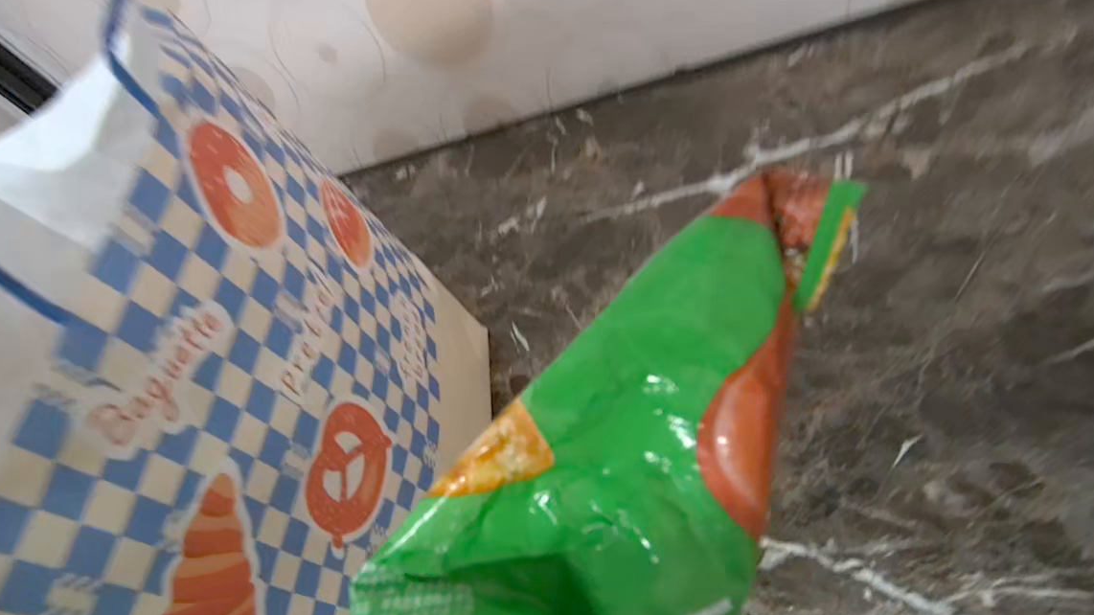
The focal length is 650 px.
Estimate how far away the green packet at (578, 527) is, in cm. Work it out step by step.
Real size ≈ 4.7 cm
Edges: (434, 487), (752, 576)
Size in the image = √((752 − 434)² + (576 − 487)²) = 330 px
Distance from the camera = focal length × real size ÷ size in the image = 650 × 4.7 ÷ 330 = 9.3 cm
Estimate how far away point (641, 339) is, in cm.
9.0
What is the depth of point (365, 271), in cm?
30.5
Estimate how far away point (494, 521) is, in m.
0.094
